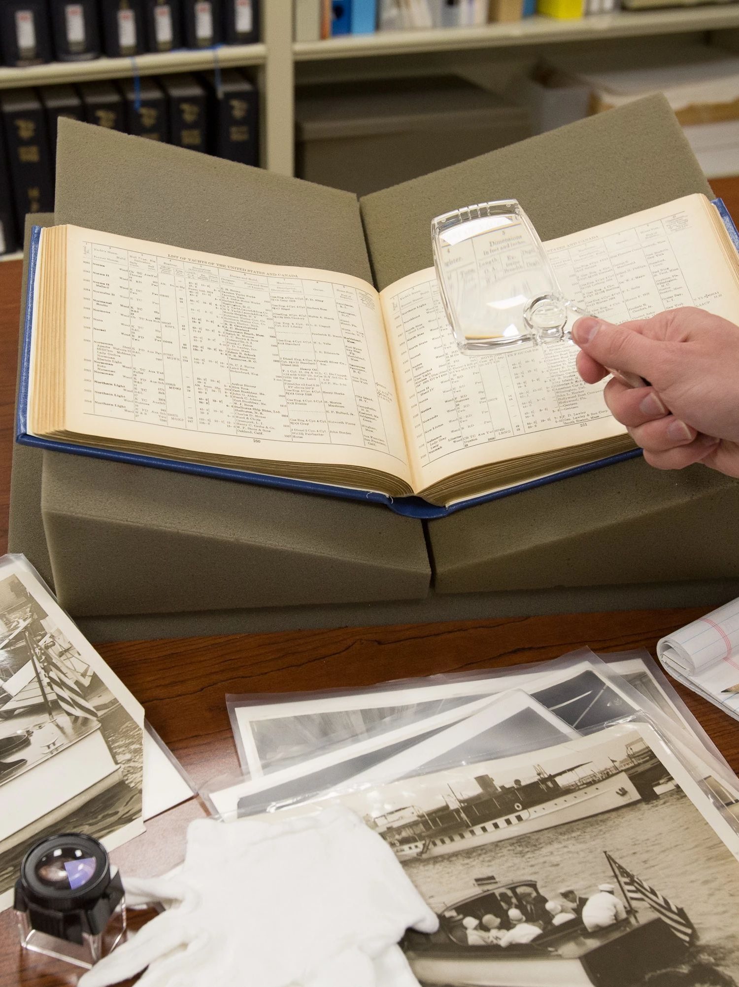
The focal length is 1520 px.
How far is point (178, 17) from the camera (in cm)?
174.4
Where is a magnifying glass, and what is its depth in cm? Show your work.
Location: (500, 281)
Opposite edges: (445, 212), (630, 386)
Span in pixels = sqrt((630 - 445)^2 + (386 - 212)^2) = 254 px
Real span ≈ 14.7 cm
Depth = focal length * real span / span in pixels = 1520 * 14.7 / 254 = 88.0 cm
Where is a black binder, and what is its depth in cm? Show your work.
Location: (233, 118)
Opposite edges: (225, 69), (242, 163)
Span in pixels = sqrt((242 - 225)^2 + (163 - 69)^2) = 96 px
Real span ≈ 11.5 cm
Depth = focal length * real span / span in pixels = 1520 * 11.5 / 96 = 182.1 cm
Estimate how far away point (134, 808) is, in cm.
76.0
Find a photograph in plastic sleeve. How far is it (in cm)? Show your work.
Location: (419, 696)
Opposite edges: (233, 727), (663, 692)
Span in pixels = sqrt((663 - 233)^2 + (727 - 692)^2) = 431 px
Real span ≈ 23.2 cm
Depth = focal length * real span / span in pixels = 1520 * 23.2 / 431 = 81.8 cm
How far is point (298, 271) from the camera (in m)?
0.959
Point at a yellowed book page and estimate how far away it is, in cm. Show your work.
Location: (226, 357)
Opposite edges: (66, 313), (395, 402)
Span in pixels = sqrt((395 - 66)^2 + (402 - 313)^2) = 341 px
Real span ≈ 19.8 cm
Depth = focal length * real span / span in pixels = 1520 * 19.8 / 341 = 88.3 cm
